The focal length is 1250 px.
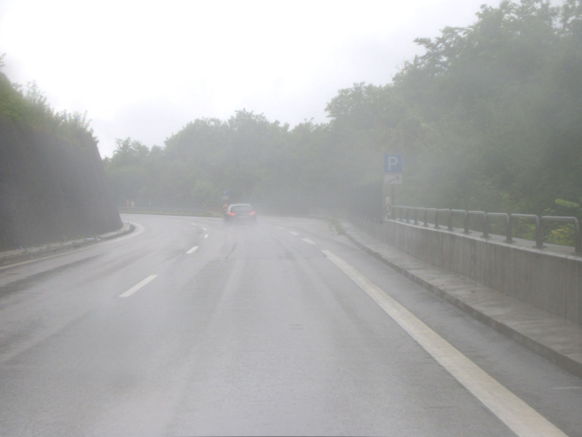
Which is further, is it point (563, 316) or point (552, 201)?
point (552, 201)

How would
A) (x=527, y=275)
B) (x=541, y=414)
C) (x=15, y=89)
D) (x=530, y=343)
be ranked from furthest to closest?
(x=15, y=89) → (x=527, y=275) → (x=530, y=343) → (x=541, y=414)

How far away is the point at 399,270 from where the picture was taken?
3833 centimetres

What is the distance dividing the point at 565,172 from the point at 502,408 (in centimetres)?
2629

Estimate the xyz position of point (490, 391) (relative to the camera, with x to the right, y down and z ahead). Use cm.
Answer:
(159, 137, 1000)

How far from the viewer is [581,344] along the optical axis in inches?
470

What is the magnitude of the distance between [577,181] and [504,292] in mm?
17390

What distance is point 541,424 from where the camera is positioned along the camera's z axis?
8.46 m

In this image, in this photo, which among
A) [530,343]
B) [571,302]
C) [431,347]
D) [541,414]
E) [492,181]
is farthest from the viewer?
[492,181]

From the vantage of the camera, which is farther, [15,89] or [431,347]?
[15,89]

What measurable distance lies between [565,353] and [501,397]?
73.6 inches

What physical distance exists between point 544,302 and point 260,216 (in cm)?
5575

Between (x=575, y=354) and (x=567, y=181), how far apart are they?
971 inches

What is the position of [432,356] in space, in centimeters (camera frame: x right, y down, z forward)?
(434, 421, 3839)

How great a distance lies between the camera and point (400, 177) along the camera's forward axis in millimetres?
38647

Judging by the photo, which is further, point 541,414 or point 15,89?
point 15,89

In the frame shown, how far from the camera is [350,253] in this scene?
3877 centimetres

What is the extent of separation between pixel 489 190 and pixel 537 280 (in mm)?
27347

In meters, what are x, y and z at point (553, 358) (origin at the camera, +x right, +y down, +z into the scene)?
(2.49, 1.32, 11.88)

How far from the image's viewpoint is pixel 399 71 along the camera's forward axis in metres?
38.4

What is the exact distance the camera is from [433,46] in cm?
3818

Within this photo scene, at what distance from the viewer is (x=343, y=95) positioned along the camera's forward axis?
38597 millimetres

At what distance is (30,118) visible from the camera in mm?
47287
